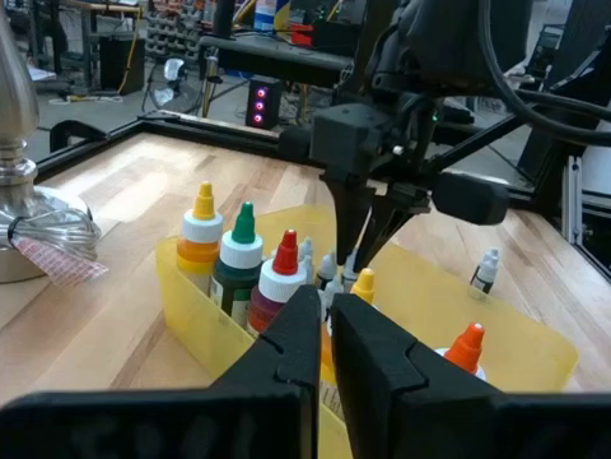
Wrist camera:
How far into the scene is the point at (3, 300), counting from the camera?
(A) 2973 millimeters
(B) 1468 millimeters
(C) 725 millimeters
(D) 358 millimeters

(D) 358 millimeters

what is distance of the point at (396, 365) to the camera
(A) 66 millimeters
(B) 127 millimeters
(C) 242 millimeters

(A) 66 millimeters

What's the distance between the point at (3, 300) and the point at (255, 246)?
(A) 256 millimeters
(B) 493 millimeters

(A) 256 millimeters

Has the point at (35, 383) got more than 100 millimeters of space between it and the camera?
(A) Yes
(B) No

(A) Yes

Guess how far the point at (409, 66) is from the lens.
(A) 270 millimeters
(B) 792 millimeters
(C) 158 millimeters
(D) 463 millimeters

(A) 270 millimeters

How far is the point at (209, 384) from where the picture was taken?
(A) 314 millimeters
(B) 661 millimeters
(C) 1392 millimeters

(A) 314 millimeters

From where this photo was taken, how far away is the point at (121, 384)?
(A) 298 millimeters
(B) 495 millimeters
(C) 1370 millimeters
(D) 824 millimeters

(A) 298 millimeters

what is distance between the point at (209, 384) and the point at (396, 365)
(A) 172 millimeters
(B) 281 millimeters

(B) 281 millimeters

